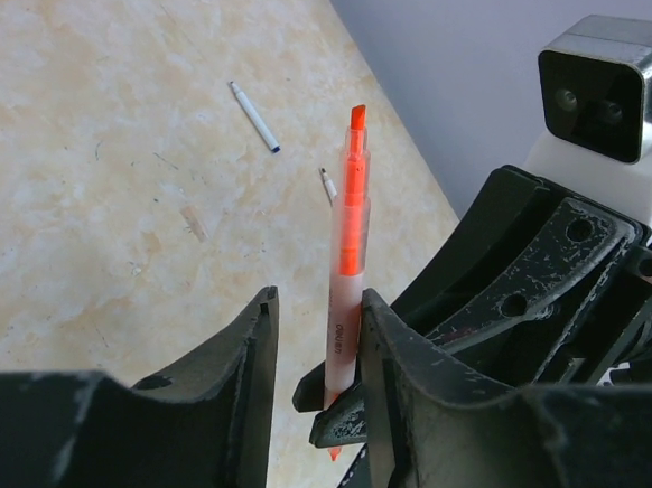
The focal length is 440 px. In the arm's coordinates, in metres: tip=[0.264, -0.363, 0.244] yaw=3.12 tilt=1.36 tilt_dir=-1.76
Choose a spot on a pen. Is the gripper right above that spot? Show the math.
Pen: pixel (352, 206)
Spot straight below the gripper: (131, 375)
Offset right in the picture ≈ -0.018 m, after correcting for the viewing angle (in raw pixels, the point is right of the landing spot)
Offset up in the picture ≈ 0.013 m
Picture right, in the arm's axes = (cos(yaw), sin(yaw)) = (cos(3.12), sin(3.12)) = (-1.000, 0.022)
Picture up, in the arm's axes = (-sin(yaw), cos(yaw)) = (-0.022, -1.000)
Move = offset right · picture right + offset up · picture up = -0.018 · (-1.000, 0.022) + 0.013 · (-0.022, -1.000) = (0.018, -0.013) m
Goal = tip + move = (0.264, -0.363) + (0.018, -0.013) = (0.282, -0.376) m
Length of the move = √(0.018² + (-0.013)²) = 0.022 m
Lined up (within 0.02 m)? 0.022 ≥ 0.02, so no
